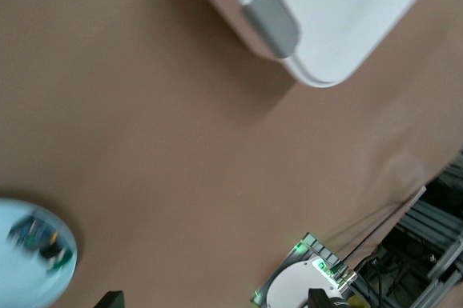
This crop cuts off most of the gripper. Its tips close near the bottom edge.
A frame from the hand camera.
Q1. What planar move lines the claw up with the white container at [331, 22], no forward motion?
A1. Before approaching the white container at [331, 22], the arm must first move 11 centimetres right and 21 centimetres up.

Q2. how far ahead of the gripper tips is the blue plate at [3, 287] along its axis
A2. The gripper's remaining advance to be level with the blue plate at [3, 287] is 25 centimetres.

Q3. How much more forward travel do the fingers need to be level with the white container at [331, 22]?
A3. To be level with the white container at [331, 22], the gripper must still advance 19 centimetres.

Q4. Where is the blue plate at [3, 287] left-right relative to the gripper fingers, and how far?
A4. Relative to the jaws, the side-to-side position of the blue plate at [3, 287] is 32 centimetres left.

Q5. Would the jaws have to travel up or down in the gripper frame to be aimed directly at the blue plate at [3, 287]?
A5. For pointing at the blue plate at [3, 287], the required vertical shift in the tool frame is down.

